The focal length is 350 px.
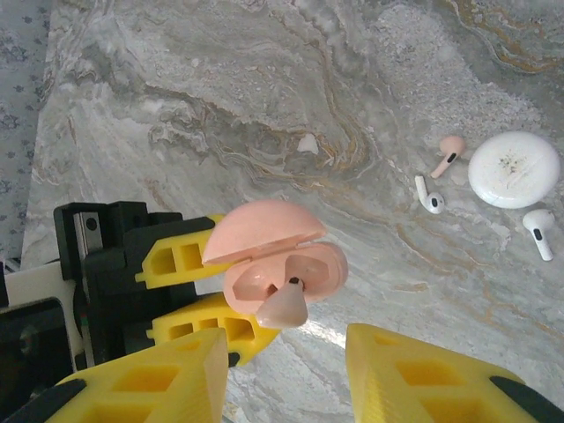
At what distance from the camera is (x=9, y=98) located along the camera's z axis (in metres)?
0.584

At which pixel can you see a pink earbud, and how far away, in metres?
(449, 152), 0.239 metres

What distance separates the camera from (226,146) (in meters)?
0.361

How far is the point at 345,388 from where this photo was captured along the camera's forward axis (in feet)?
0.954

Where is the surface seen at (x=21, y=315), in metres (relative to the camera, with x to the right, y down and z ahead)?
(-0.083, 0.033, 0.108)

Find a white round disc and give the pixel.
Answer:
(514,169)

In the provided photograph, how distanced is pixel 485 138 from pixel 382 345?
21.6cm

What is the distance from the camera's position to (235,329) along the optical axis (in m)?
0.142

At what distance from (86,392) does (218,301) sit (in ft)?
0.300

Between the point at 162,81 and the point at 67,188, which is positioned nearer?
the point at 162,81

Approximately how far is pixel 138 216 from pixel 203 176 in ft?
0.662

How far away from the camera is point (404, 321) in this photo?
0.266 metres

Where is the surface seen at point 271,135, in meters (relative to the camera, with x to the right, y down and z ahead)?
(-0.011, -0.074, 0.332)

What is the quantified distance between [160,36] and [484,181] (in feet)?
1.290

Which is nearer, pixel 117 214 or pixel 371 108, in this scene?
pixel 117 214

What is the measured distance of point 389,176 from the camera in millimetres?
273

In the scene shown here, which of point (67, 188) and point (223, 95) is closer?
point (223, 95)

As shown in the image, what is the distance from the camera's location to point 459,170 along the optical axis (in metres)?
0.247

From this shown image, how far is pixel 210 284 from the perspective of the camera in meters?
0.368
